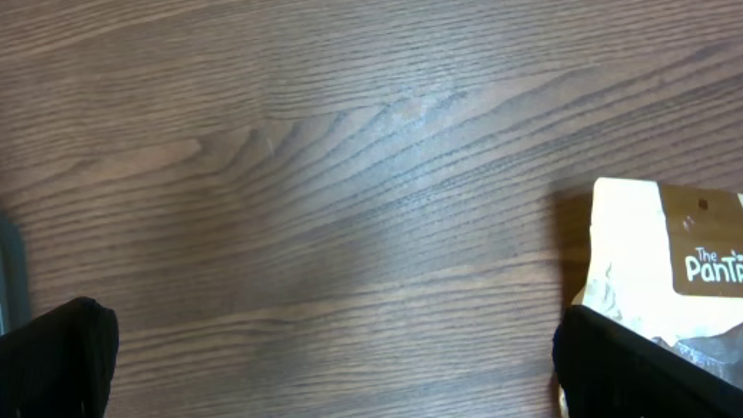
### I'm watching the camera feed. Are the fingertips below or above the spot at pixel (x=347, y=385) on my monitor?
In the photo, the fingertips are above the spot at pixel (x=347, y=385).

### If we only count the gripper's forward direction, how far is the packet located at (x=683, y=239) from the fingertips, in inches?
5.9 inches along the approach axis.

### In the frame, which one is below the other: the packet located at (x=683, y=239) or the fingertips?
The fingertips appear below the packet located at (x=683, y=239) in the frame.

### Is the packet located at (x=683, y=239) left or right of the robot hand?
Looks like right.

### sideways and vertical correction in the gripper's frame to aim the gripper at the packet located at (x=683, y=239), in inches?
You'd move 8.1 inches to the right and 3.4 inches down.

